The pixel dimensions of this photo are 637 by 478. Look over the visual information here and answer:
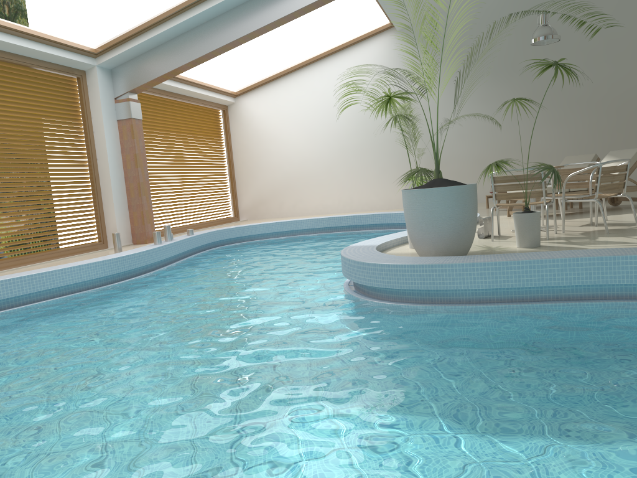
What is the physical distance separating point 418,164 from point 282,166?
3.46 m

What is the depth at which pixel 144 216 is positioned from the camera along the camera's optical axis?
972cm

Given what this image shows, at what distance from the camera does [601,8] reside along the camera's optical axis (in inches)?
457

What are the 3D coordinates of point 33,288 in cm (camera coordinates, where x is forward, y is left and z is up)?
(605, 313, -54)

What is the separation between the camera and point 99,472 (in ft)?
6.94

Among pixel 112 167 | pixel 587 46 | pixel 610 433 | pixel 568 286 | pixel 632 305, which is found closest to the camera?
pixel 610 433

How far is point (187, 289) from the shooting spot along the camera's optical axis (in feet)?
20.0

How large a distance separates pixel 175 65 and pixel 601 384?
330 inches

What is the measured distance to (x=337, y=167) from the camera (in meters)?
13.7

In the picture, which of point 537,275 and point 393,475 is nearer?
point 393,475

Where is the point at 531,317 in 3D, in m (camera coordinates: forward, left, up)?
(3.72, -1.44, -0.53)

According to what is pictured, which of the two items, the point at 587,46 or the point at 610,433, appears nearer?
the point at 610,433

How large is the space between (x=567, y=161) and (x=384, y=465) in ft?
31.8

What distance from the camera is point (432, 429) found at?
7.29 ft

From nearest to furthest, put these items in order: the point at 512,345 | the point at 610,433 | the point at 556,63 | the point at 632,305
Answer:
the point at 610,433 → the point at 512,345 → the point at 632,305 → the point at 556,63

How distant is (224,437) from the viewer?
7.62 ft

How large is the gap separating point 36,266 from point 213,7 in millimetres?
4643

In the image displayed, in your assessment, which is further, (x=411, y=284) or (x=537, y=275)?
(x=411, y=284)

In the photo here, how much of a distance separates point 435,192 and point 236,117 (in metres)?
10.5

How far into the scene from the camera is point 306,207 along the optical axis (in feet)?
46.0

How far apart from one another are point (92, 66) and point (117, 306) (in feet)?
17.7

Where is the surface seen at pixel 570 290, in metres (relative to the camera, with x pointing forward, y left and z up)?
(4.07, -1.86, -0.38)

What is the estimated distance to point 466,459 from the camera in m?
1.96
